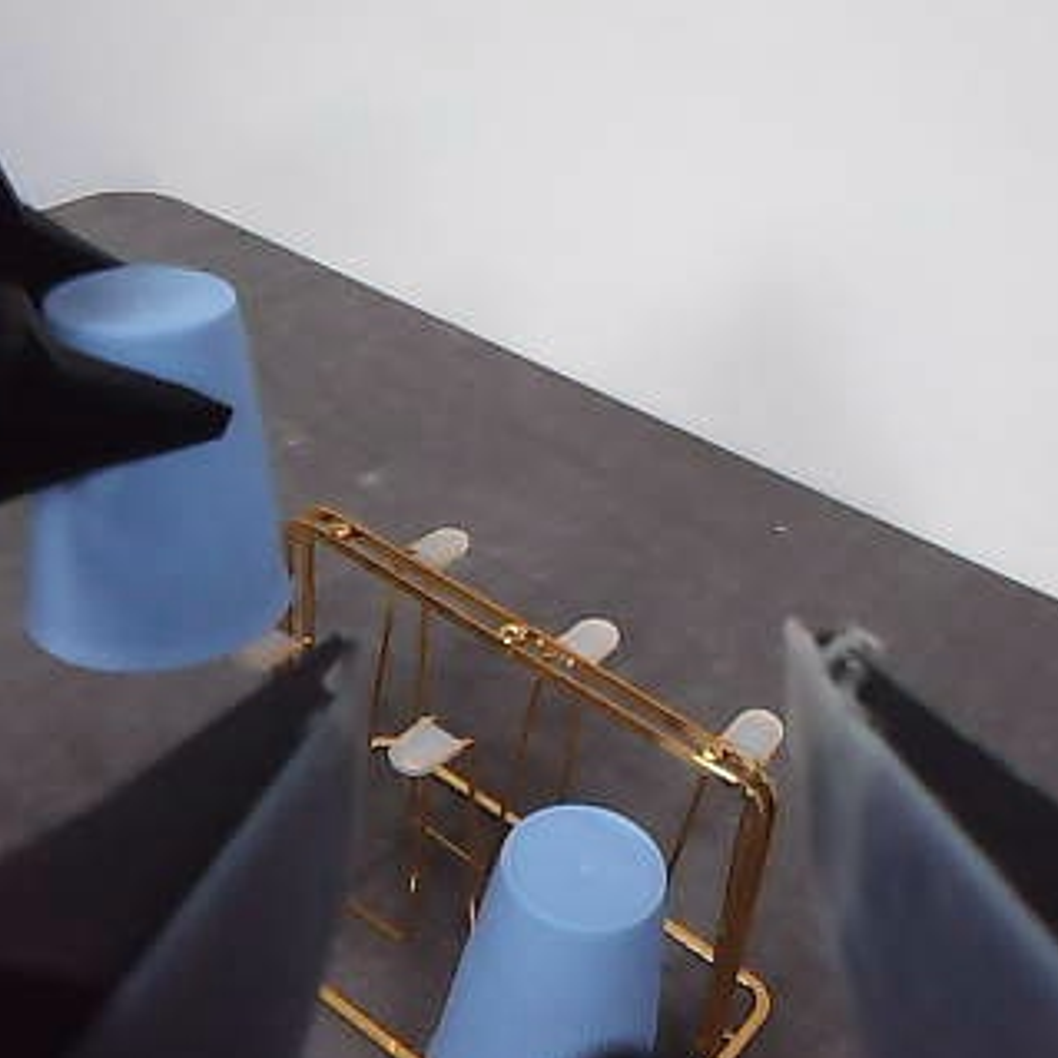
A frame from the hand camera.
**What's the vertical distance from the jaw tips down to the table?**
0.444m

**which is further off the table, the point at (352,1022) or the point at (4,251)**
The point at (4,251)

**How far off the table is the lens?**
0.534m

